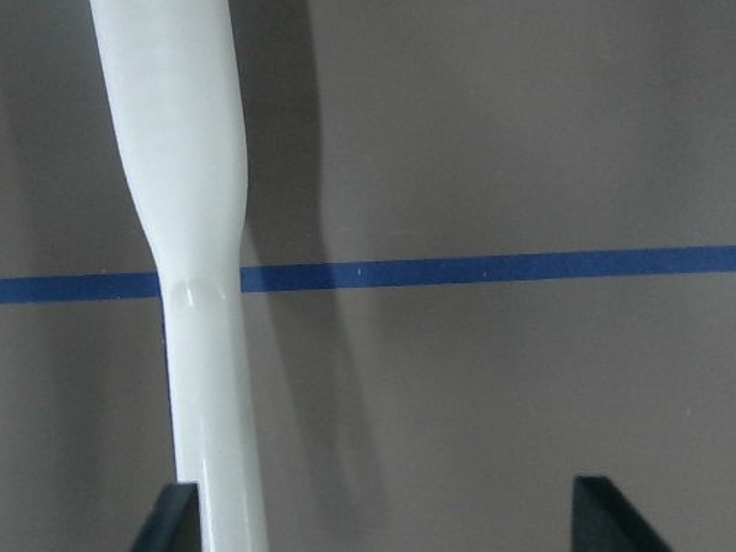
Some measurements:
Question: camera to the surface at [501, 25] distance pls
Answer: 23.8cm

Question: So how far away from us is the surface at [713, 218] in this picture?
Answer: 25.5cm

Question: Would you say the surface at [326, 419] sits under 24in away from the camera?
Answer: yes

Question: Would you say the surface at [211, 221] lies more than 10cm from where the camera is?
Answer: yes

